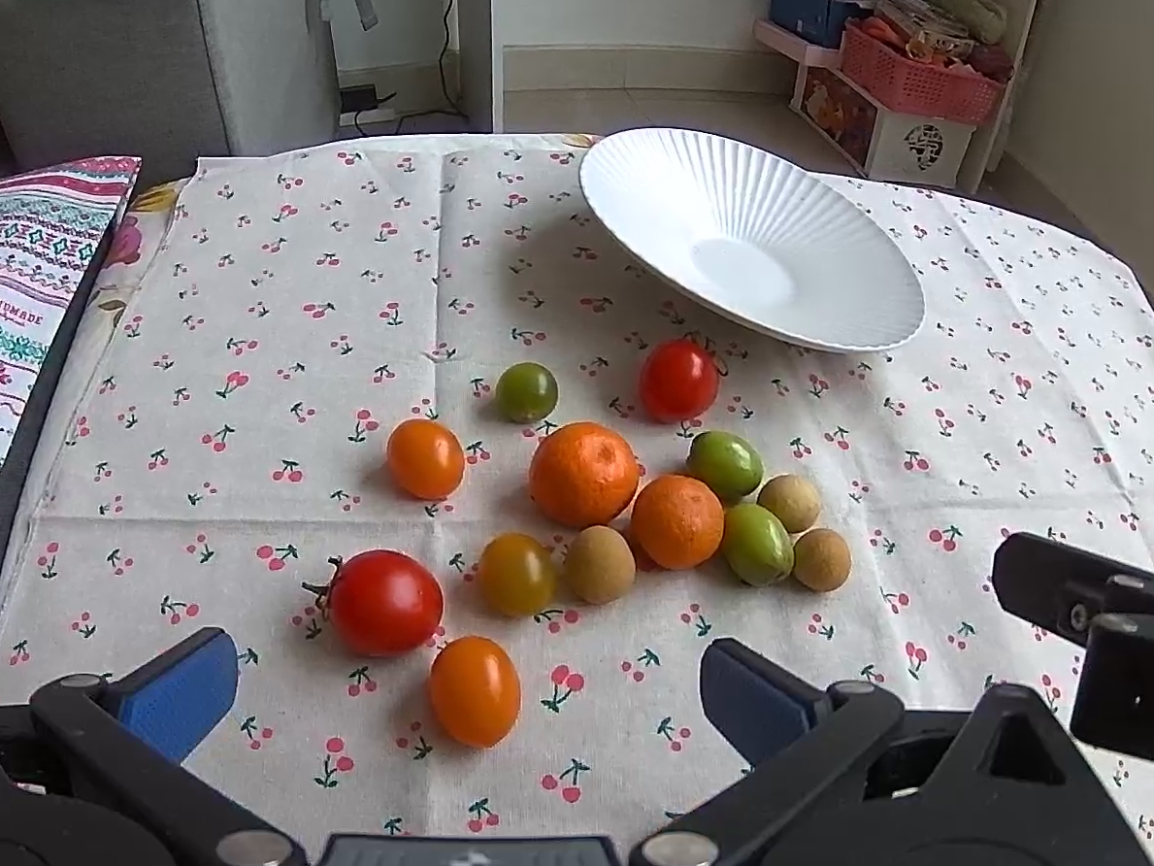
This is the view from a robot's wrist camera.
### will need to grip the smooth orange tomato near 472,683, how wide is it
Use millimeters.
30 millimeters wide.

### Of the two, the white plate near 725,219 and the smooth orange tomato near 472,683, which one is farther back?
The white plate, I'd say.

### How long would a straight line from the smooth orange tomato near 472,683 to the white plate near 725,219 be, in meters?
Somewhere around 0.328 meters.

